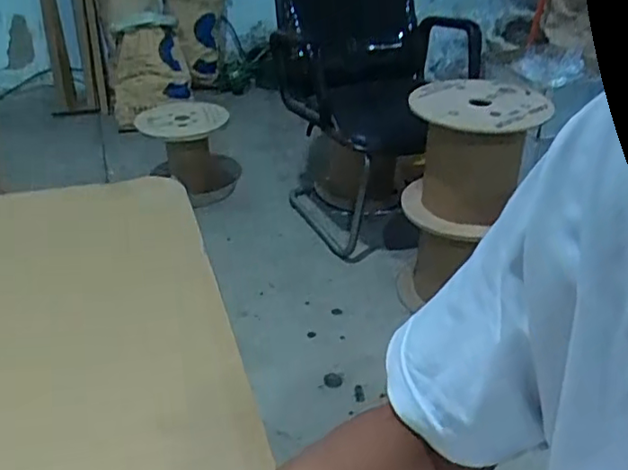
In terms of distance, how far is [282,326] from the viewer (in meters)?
1.791

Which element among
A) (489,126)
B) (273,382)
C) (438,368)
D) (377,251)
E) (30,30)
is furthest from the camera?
(30,30)

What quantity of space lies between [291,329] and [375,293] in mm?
310

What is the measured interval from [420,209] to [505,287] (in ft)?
4.709

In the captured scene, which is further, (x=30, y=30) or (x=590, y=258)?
(x=30, y=30)

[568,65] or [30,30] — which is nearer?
[568,65]

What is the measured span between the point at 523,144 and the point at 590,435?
1.484 metres

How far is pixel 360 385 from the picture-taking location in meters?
1.575

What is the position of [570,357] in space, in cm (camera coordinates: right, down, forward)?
(12.9, 6.2, 30.8)

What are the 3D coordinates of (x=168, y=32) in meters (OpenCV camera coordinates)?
(-0.638, -0.888, 2.687)

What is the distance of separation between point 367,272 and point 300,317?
1.001 feet

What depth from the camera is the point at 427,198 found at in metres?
1.636

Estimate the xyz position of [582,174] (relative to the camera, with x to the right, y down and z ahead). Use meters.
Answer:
(0.128, -0.029, 0.291)

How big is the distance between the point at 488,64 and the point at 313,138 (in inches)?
25.05

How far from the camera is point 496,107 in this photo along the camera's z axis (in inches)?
59.04

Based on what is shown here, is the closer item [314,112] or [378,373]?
[378,373]

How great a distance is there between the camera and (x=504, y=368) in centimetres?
33.5

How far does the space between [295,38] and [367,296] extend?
2.820 ft

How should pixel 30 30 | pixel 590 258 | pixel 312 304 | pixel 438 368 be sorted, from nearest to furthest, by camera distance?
pixel 590 258 < pixel 438 368 < pixel 312 304 < pixel 30 30

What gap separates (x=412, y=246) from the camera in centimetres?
211.2

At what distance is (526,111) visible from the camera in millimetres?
1475

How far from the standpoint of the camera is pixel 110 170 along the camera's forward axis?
8.618 feet

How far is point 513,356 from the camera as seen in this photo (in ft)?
1.082
